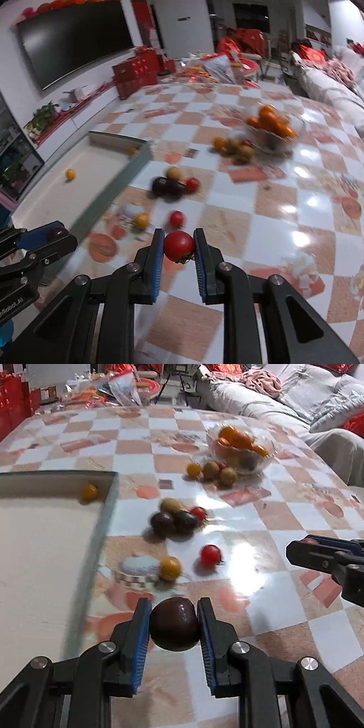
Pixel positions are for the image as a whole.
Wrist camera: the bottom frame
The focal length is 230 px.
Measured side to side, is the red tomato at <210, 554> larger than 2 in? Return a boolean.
false

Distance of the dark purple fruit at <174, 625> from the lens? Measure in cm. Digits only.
10.4

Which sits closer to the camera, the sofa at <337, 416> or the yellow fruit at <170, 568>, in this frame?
yellow fruit

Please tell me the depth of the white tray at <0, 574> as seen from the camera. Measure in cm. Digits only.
18.3

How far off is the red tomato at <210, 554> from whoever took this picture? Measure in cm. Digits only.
22.0

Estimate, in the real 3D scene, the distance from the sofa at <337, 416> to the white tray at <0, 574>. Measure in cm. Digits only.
130.0

